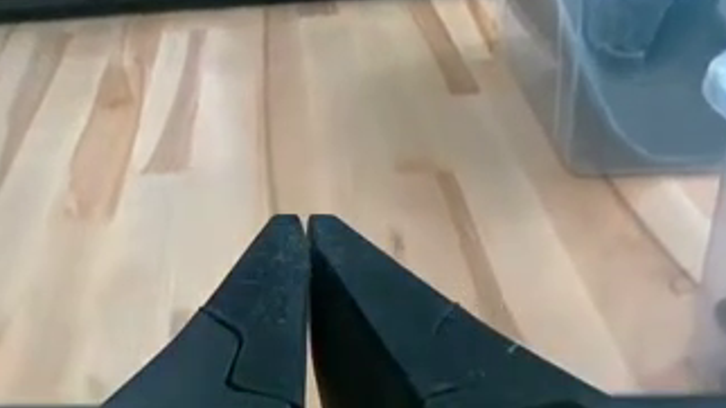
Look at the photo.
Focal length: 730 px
Let me know the depth of the spot at pixel x=427, y=330. Reply in plain English. I'd say 73 mm.
Looking at this photo, what's the depth of the spot at pixel x=366, y=321? Reply in plain English. Estimated at 75 mm.
More than 190 mm between the camera and the spot at pixel x=544, y=282? yes
I'd like the distance from the camera to the spot at pixel x=375, y=134. Reply in plain English. The spot at pixel x=375, y=134 sits about 534 mm away.
